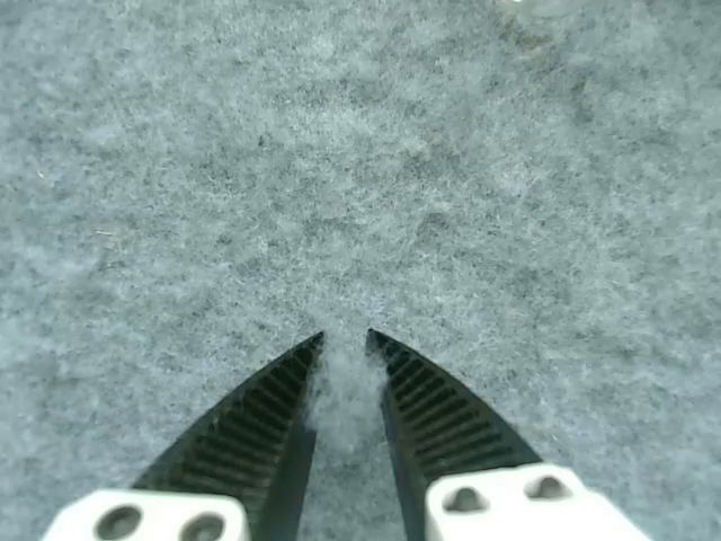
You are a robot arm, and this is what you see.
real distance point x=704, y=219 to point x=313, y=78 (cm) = 11
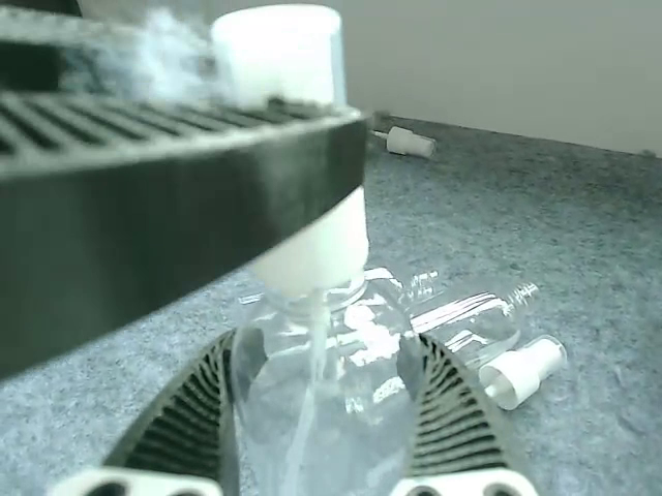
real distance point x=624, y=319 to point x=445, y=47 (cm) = 29
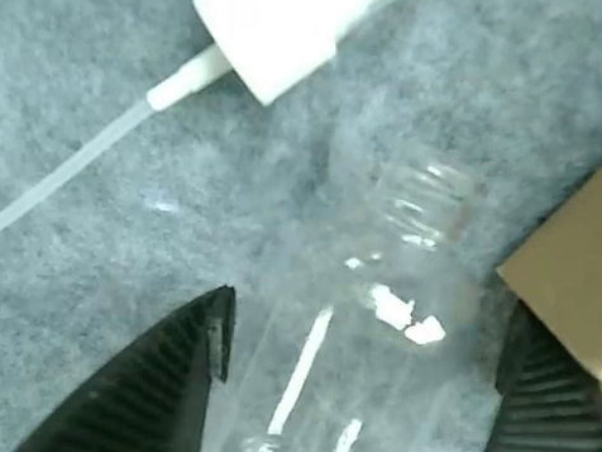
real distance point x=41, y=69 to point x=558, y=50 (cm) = 10
